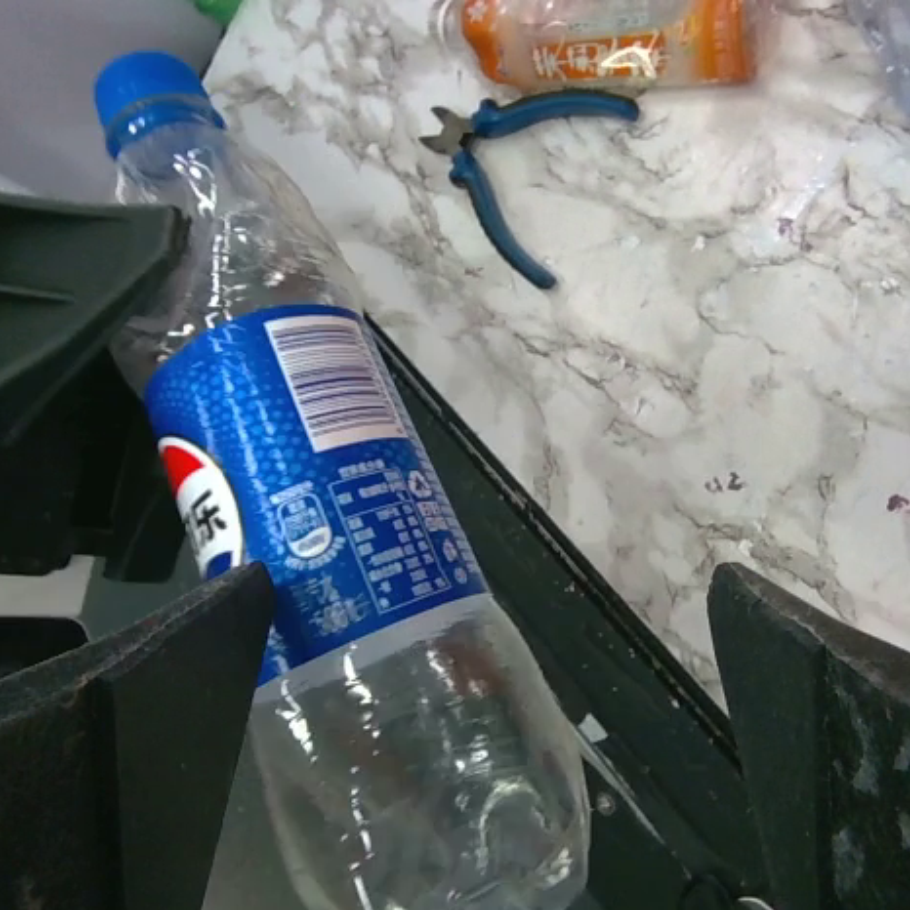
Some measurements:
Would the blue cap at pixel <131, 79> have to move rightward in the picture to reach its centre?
yes
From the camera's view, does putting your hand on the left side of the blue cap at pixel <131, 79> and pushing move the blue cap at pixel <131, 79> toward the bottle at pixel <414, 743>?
yes
